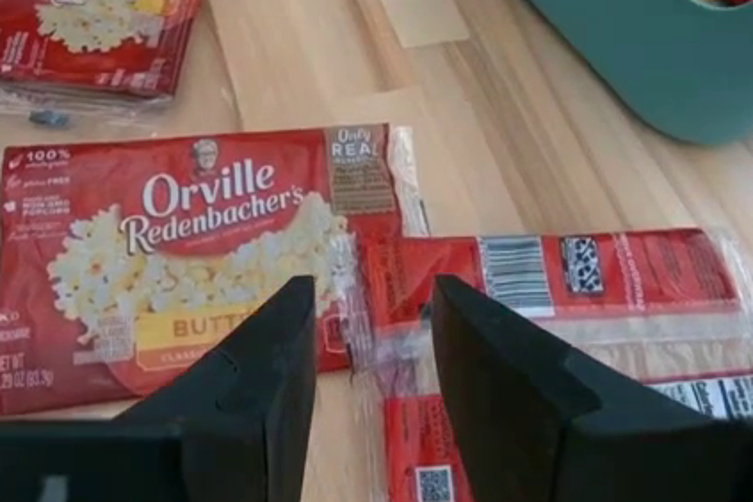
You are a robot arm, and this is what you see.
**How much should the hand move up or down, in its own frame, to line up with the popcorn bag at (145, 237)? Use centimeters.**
Down by 3.8 cm

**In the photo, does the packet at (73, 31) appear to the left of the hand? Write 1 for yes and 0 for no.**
1

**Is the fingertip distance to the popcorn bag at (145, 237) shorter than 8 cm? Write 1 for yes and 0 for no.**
0

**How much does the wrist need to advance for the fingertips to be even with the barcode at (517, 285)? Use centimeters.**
10.7 cm

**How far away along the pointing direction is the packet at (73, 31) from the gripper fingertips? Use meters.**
0.186 m

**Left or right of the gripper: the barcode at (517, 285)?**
Right

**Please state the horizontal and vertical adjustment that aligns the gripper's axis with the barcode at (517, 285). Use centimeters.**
Right by 6.6 cm, down by 5.8 cm

